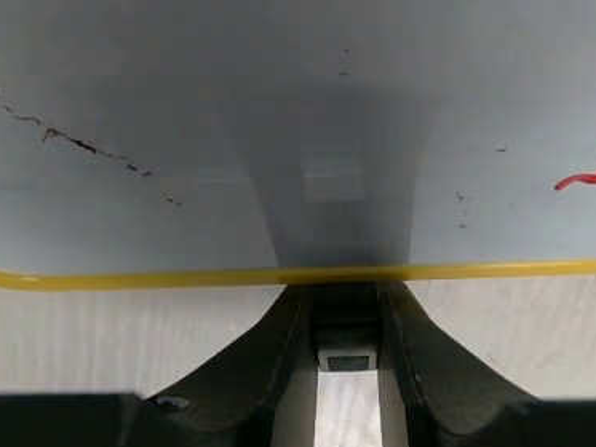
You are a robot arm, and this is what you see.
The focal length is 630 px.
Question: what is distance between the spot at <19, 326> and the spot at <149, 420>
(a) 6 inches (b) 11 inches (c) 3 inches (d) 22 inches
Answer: a

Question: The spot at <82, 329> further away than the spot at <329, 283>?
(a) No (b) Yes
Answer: b

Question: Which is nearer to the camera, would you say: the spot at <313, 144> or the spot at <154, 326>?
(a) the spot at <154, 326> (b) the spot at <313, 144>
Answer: b

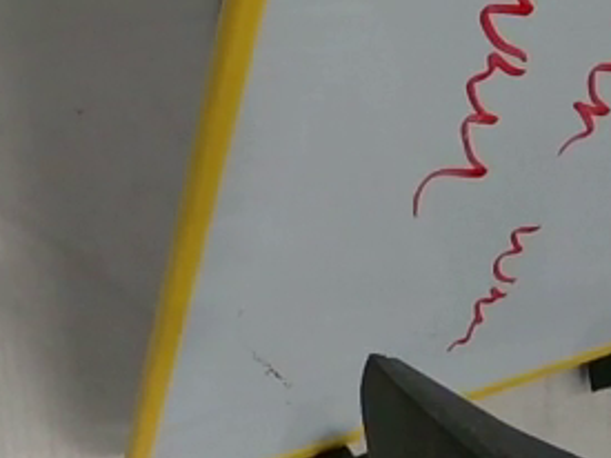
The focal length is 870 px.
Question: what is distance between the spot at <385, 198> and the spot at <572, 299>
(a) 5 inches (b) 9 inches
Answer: a

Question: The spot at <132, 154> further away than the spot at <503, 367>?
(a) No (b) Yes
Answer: a

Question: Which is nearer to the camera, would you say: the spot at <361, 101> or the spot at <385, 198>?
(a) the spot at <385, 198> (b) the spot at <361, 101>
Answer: b

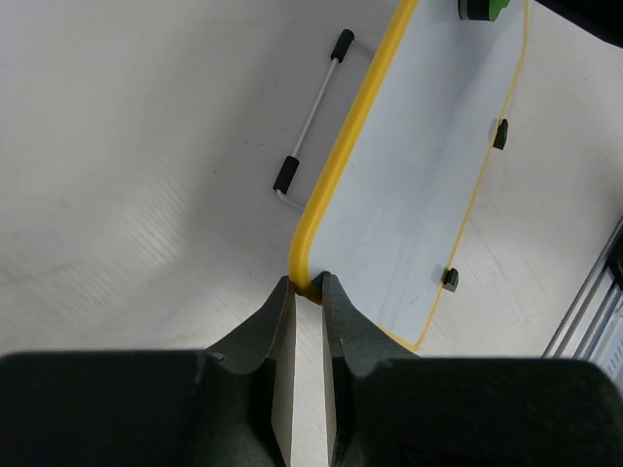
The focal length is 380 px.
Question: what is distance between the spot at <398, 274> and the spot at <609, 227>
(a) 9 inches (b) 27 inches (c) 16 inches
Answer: c

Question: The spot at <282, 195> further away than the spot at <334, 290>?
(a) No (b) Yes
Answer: b

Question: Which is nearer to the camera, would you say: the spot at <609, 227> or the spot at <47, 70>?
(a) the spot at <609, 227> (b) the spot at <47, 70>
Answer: b

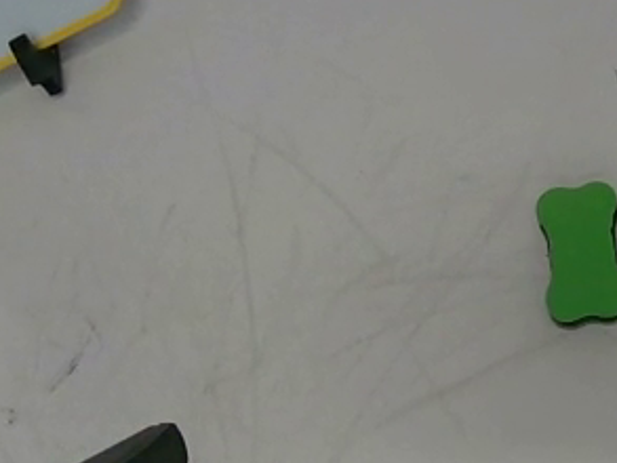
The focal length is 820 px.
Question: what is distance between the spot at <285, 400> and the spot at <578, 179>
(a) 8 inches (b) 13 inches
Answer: a

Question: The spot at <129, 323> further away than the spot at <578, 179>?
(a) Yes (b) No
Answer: a

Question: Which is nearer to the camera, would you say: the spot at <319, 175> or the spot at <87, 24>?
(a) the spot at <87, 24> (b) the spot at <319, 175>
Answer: b

